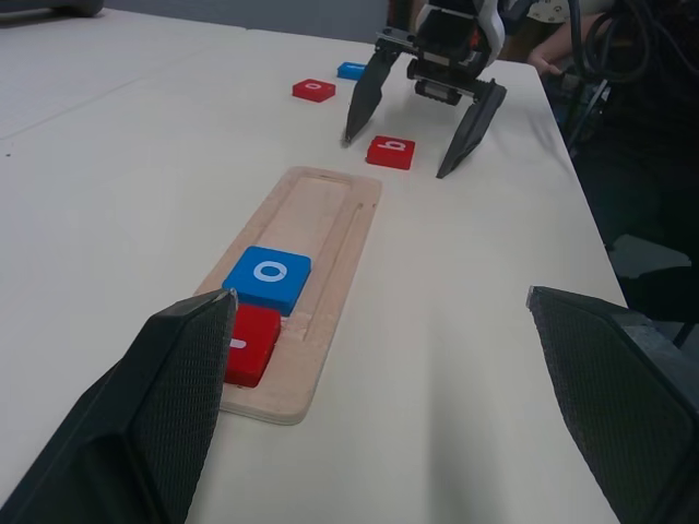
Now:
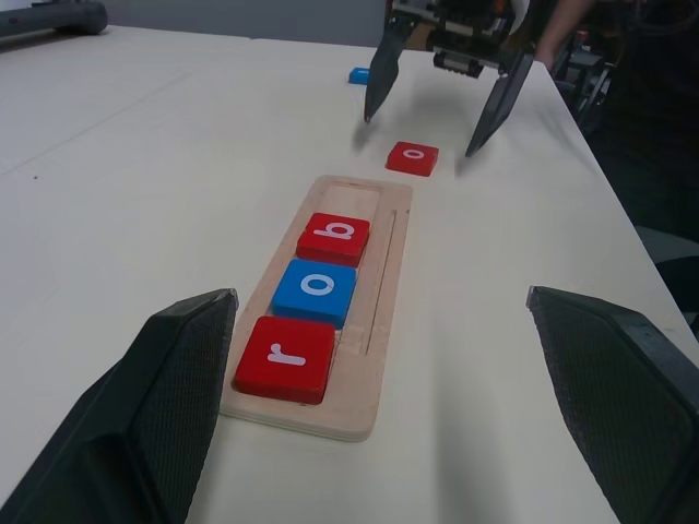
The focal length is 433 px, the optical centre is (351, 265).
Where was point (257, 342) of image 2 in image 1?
hidden
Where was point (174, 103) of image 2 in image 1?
[159, 88]
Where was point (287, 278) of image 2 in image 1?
[241, 264]
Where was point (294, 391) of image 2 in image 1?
[231, 372]
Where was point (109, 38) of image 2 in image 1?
[104, 22]
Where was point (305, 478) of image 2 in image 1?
[232, 457]
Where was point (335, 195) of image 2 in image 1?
[305, 186]
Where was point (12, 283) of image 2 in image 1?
out of view
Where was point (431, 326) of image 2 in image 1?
[381, 318]
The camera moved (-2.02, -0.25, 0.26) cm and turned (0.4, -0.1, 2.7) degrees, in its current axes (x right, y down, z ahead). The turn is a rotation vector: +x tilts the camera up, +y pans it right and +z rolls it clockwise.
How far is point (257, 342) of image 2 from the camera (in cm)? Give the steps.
Same point in image 1: hidden, so can't triangulate
Depth ≈ 15.8 cm
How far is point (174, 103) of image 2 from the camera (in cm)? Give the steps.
Same point in image 1: (159, 88)
Lens distortion: small
Without the rotation = (159, 88) rotated by (-0.4, 0.1, -2.7) degrees = (152, 101)
Disparity in x = 152 − 174 = -22 px
Pixels from centre = 152 − 351 = -199 px
Depth = (focal length × move right − pixels from centre × move ahead) ÷ disparity = (433 × (-2.02) − (-199) × 0.26) ÷ (-22) = (-874.66 − (-51.74)) ÷ (-22) = -822.92 ÷ (-22) = 37.4 cm
